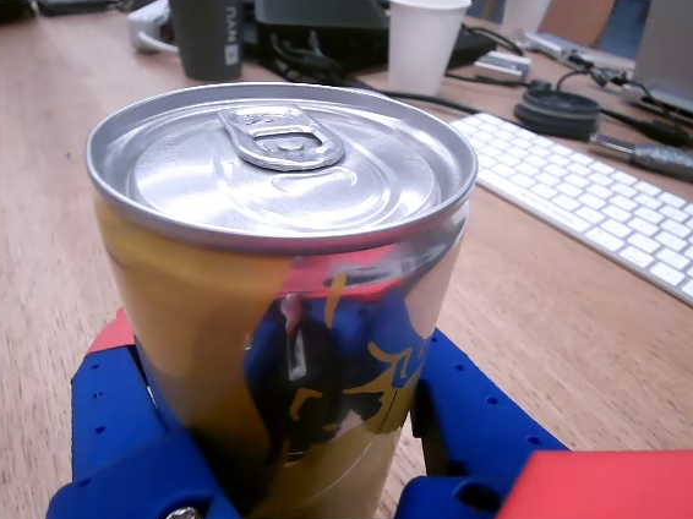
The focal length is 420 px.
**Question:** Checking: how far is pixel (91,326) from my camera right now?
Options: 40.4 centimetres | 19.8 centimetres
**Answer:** 19.8 centimetres

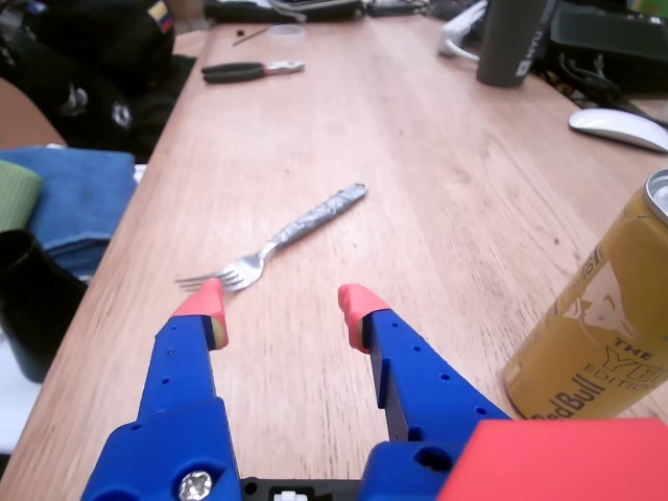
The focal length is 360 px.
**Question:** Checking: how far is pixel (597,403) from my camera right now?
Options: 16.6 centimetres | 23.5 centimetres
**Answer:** 16.6 centimetres

